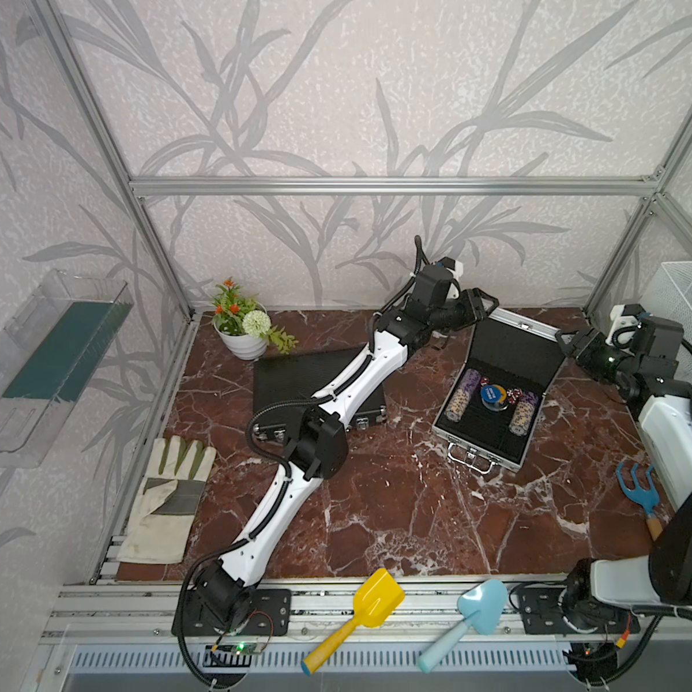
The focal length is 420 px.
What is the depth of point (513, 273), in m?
1.189
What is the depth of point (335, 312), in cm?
123.2
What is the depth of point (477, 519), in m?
0.858
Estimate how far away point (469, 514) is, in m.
0.864
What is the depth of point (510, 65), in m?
0.799
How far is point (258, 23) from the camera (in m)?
0.747
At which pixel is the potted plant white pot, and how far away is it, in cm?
(243, 324), 99.5 cm
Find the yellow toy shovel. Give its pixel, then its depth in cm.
(375, 601), 76.2 cm
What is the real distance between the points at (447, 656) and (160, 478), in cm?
65.3
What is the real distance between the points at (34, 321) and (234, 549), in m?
0.510
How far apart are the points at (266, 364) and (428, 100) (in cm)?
70.1
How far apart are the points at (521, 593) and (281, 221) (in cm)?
94.4
